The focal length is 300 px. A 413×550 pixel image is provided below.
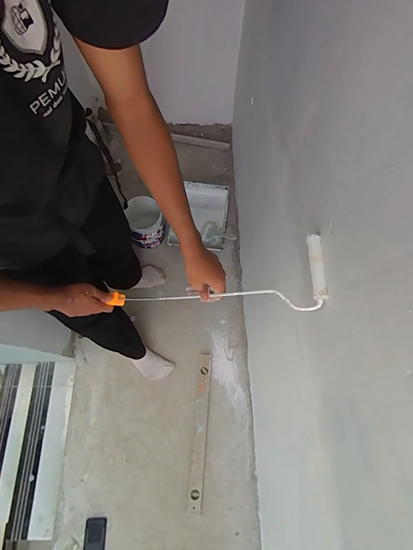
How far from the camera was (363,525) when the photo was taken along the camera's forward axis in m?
0.41

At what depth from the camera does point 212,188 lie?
5.441 feet

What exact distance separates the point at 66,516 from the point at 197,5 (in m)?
2.27

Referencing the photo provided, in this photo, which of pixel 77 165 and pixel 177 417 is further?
pixel 177 417

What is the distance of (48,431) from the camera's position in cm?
146.0

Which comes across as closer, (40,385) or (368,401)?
(368,401)

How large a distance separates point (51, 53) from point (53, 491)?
1674 millimetres

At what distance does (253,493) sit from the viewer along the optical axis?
1231 mm

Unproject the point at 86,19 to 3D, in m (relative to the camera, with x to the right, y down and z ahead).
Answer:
(-0.118, -0.251, 0.293)

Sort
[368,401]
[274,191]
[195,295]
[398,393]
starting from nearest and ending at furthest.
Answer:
1. [398,393]
2. [368,401]
3. [195,295]
4. [274,191]

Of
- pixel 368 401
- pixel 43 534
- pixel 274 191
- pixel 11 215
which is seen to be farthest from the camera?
pixel 43 534

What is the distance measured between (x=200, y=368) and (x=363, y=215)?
1.10 metres

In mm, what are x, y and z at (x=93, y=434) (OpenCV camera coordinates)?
(-481, 677, 1269)

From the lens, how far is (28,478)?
141.7cm

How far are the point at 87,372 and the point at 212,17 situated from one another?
173.5 centimetres

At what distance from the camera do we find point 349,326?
44.3cm

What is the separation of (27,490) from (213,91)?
86.59 inches

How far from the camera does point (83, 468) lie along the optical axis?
1.23 m

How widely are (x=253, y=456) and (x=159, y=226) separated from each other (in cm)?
110.4

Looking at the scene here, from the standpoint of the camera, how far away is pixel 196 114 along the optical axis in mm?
1719

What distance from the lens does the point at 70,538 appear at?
115.2cm

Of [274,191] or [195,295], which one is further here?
[274,191]

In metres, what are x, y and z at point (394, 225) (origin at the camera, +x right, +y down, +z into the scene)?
(0.206, -0.054, 0.327)
